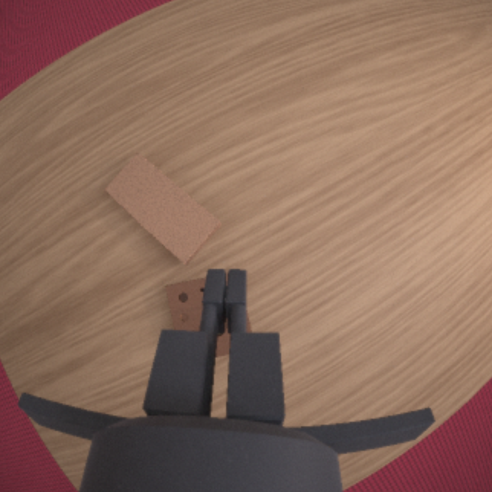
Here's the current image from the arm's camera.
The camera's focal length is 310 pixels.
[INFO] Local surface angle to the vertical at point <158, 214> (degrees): 90
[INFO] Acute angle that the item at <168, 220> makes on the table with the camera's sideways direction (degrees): 40
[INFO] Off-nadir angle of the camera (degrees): 6
